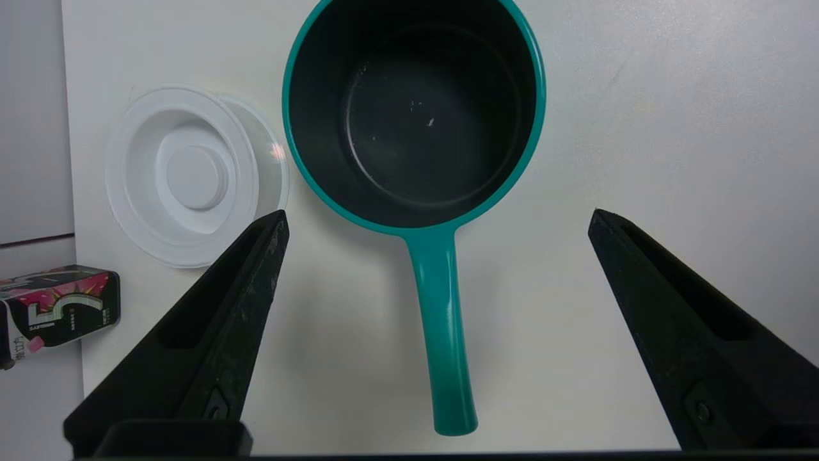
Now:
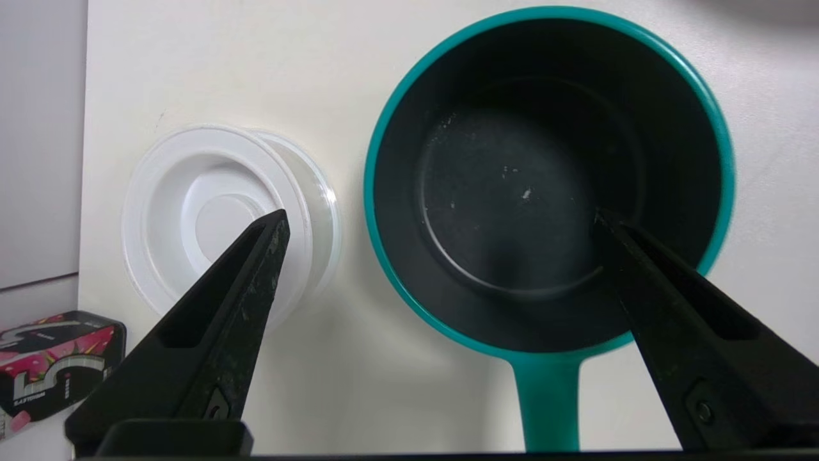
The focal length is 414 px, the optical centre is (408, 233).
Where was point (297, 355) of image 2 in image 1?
hidden
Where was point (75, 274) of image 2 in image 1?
[72, 234]
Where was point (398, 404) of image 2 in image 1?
[349, 314]
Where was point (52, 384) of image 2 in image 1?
[60, 316]
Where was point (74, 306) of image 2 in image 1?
[73, 261]
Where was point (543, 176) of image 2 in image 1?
[443, 106]
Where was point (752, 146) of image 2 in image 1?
[601, 65]
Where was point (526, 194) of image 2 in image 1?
[430, 123]
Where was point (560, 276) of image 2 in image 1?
[464, 187]
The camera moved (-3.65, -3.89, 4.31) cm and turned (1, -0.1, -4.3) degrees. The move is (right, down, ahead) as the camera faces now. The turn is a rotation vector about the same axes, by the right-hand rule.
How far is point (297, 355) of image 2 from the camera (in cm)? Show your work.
Match in image 1: hidden, so can't triangulate
Depth by eye ≈ 23.8 cm
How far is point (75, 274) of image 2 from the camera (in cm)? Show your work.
Match in image 1: (72, 234)
Lens distortion: small
With the camera's turn undone = (72, 234) rotated by (-1, 0.1, 4.3) degrees = (74, 216)
Disparity in y = 216 - 274 = -58 px
Pixels from centre = 216 - 233 = -17 px
Depth = (focal length × move down - pixels from centre × move ahead) / disparity = (414 × (-3.89) - (-17) × 4.31) / (-58) = (-1610.46 - (-73.27)) / (-58) = -1537.19 / (-58) = 26.5 cm
